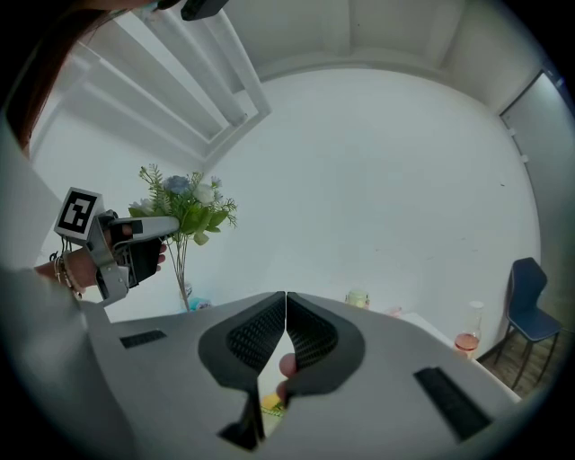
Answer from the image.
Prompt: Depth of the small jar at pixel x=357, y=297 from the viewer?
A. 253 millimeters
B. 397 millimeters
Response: B. 397 millimeters

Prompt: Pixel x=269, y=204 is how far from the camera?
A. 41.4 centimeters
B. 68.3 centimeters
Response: B. 68.3 centimeters

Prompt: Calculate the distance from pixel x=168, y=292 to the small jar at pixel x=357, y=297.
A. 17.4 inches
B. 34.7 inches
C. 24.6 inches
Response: B. 34.7 inches

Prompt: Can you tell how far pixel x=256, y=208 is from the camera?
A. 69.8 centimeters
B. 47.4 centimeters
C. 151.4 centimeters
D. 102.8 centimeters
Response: A. 69.8 centimeters

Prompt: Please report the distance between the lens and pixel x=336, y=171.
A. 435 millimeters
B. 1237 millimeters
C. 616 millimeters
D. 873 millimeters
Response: C. 616 millimeters

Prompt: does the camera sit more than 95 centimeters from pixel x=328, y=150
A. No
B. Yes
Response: A. No

